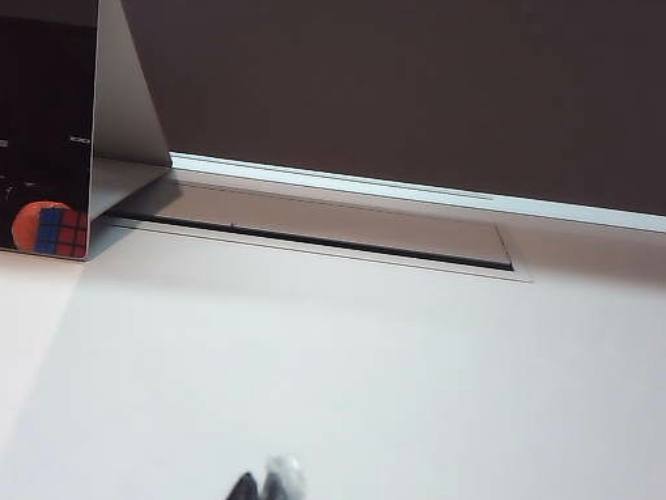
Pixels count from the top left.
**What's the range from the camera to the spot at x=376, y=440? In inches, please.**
12.8 inches.

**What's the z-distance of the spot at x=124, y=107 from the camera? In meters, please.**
0.539 meters.

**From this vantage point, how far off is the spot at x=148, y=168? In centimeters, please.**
61.3 centimeters.

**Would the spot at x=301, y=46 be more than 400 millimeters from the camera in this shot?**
Yes.

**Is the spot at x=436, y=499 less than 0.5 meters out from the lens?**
Yes.

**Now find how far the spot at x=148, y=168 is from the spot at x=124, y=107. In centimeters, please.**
8.6 centimeters.

